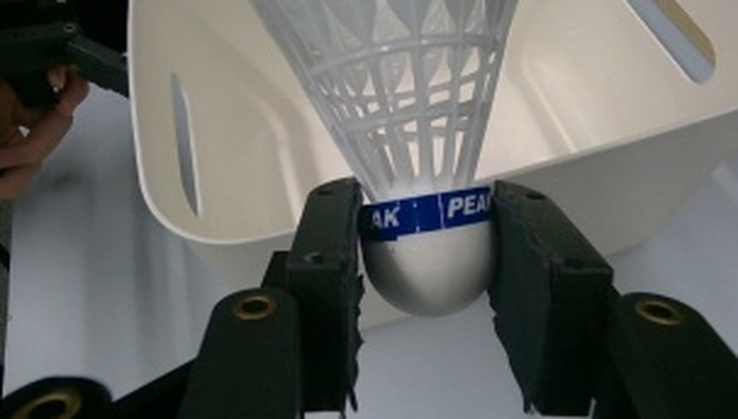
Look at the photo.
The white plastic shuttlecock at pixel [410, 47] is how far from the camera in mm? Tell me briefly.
85 mm, roughly.
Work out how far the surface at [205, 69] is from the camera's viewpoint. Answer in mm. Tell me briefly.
The depth is 305 mm.
